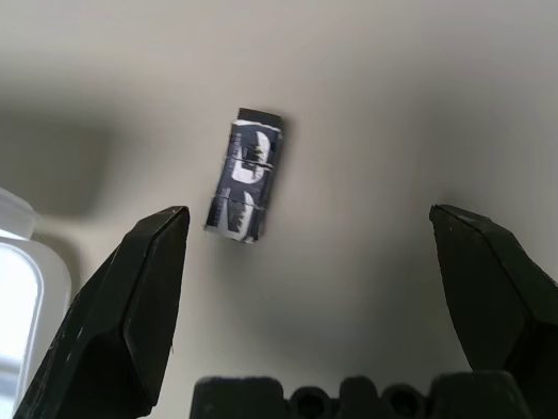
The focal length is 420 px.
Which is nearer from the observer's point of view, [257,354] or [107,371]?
[107,371]

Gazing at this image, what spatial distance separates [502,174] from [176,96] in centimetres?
11.5

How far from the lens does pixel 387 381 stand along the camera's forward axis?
0.462ft

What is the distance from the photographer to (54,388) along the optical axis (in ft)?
0.216

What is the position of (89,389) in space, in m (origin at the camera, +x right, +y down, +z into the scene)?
(-0.032, 0.031, 0.072)

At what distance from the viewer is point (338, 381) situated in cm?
14.0

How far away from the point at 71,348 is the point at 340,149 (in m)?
0.101

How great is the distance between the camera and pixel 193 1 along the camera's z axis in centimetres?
15.0

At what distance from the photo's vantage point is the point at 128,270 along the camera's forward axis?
0.089 m

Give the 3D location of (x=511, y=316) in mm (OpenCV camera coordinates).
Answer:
(45, 21, 82)

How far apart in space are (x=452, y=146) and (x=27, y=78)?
0.507 ft

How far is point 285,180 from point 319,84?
0.116 ft

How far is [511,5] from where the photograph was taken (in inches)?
5.63

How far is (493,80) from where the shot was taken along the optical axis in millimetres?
142

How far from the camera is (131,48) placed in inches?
5.94

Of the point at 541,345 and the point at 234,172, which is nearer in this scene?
the point at 541,345

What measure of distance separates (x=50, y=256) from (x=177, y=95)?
0.234 ft

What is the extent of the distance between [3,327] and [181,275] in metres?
0.078

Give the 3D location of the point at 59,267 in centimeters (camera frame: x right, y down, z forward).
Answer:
(-7.6, 2.0, 14.5)

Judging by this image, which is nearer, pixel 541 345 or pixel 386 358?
pixel 541 345

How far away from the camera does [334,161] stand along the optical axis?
14.4 cm
